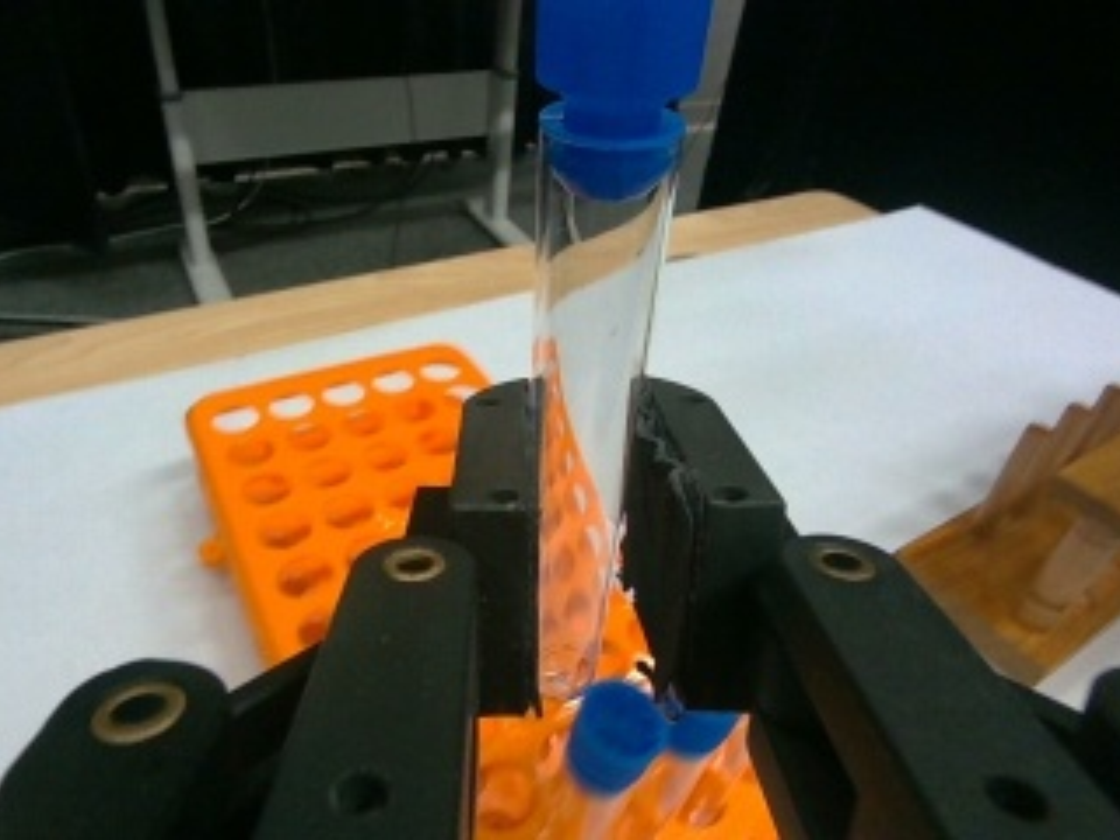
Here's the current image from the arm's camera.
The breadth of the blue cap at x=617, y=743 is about 0.014 metres.
